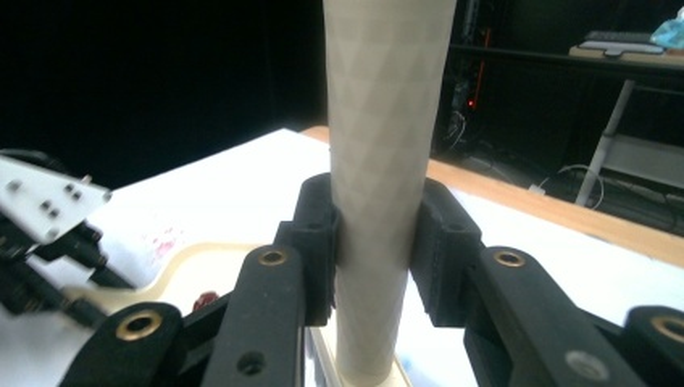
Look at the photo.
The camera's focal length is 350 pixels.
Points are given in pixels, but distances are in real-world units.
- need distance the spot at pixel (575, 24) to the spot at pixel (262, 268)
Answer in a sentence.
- From the spot at pixel (575, 24) to the spot at pixel (262, 268) it is 1921 millimeters.
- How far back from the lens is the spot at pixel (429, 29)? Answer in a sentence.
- The picture puts the spot at pixel (429, 29) at a depth of 63 millimeters.
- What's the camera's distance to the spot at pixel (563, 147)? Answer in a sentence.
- The spot at pixel (563, 147) has a depth from the camera of 1565 millimeters.
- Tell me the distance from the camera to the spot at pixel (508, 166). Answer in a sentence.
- The distance from the camera to the spot at pixel (508, 166) comes out to 1852 millimeters.
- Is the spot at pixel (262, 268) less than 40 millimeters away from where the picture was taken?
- Nope
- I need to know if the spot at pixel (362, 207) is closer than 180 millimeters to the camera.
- Yep
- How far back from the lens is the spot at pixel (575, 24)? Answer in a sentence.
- In camera coordinates, the spot at pixel (575, 24) has a depth of 1508 millimeters.
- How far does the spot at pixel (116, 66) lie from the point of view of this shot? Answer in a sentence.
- Seen from the camera, the spot at pixel (116, 66) lies at a depth of 943 millimeters.
